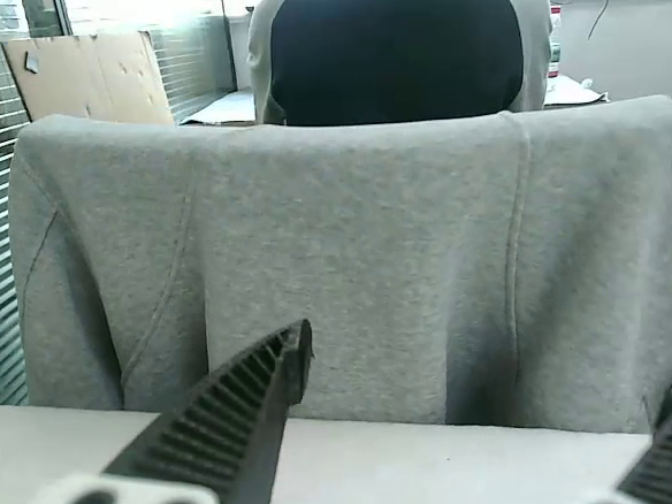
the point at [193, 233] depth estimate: 12.8 in
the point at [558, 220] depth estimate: 11.5 in
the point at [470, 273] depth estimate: 12.4 in
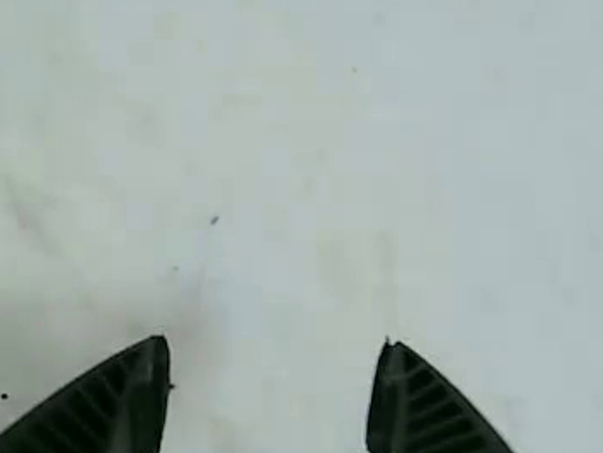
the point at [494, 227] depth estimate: 7.3 in
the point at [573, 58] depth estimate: 7.8 in
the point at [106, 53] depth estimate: 6.6 in
